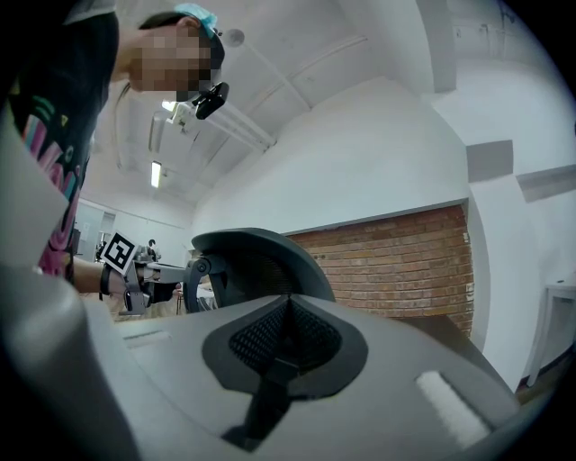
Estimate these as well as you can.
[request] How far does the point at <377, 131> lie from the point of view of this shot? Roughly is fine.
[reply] 80 cm
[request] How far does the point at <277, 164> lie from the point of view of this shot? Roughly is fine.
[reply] 150 cm
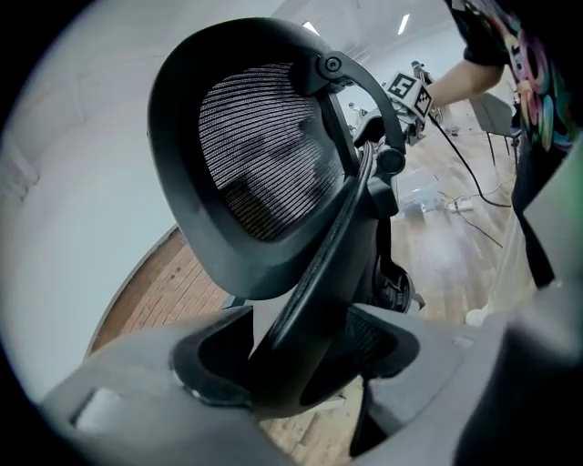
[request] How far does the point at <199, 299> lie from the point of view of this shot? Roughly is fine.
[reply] 86 cm
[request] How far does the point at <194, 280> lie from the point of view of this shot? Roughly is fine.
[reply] 88 cm
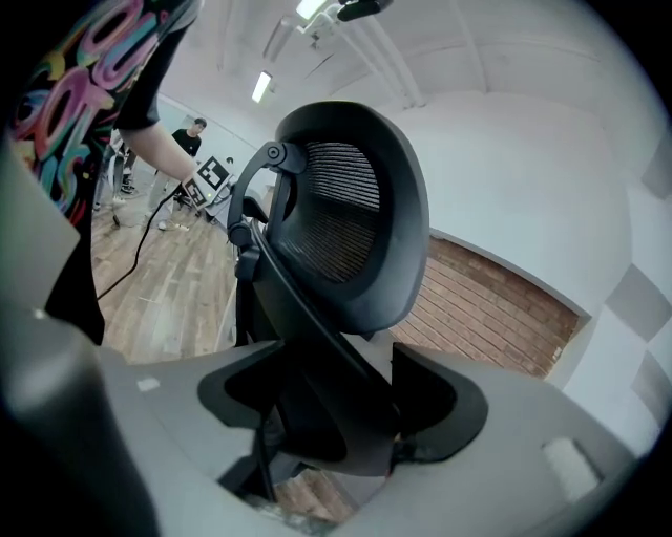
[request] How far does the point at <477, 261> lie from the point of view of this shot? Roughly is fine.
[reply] 67 cm
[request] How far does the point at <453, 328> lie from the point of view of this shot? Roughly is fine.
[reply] 67 cm
